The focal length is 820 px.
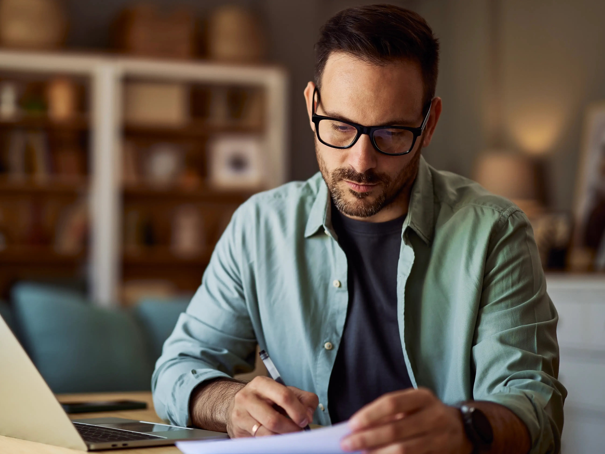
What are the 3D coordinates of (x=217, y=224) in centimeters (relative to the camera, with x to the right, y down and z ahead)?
(-57, -2, 543)

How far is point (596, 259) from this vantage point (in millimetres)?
4020

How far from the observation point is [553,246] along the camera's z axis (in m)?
4.23

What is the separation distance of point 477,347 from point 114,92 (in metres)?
4.10

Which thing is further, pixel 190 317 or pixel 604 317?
pixel 604 317

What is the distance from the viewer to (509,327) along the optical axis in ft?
3.98

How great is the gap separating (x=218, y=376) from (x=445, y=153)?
14.5ft

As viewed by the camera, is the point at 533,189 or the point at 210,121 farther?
the point at 210,121

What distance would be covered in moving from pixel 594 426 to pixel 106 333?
1912 millimetres

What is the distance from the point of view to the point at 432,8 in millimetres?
5592

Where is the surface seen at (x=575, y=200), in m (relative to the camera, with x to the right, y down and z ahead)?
(1.39, -0.14, 4.32)

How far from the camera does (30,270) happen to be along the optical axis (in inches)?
199

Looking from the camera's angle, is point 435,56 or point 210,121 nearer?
point 435,56

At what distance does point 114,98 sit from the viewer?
4939 mm

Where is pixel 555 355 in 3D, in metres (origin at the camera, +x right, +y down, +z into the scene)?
(0.35, 0.18, 1.18)

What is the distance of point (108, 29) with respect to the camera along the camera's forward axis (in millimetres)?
5329

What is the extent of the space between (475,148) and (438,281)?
13.0 feet

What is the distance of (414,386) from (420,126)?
1.33 ft

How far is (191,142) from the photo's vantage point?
5507 mm

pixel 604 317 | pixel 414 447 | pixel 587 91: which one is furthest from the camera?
pixel 587 91

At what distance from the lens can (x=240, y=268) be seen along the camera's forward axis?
145 cm

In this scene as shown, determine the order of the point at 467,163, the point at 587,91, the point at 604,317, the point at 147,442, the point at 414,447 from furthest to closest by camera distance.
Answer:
the point at 467,163, the point at 587,91, the point at 604,317, the point at 147,442, the point at 414,447

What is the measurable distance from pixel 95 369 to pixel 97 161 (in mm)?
2042
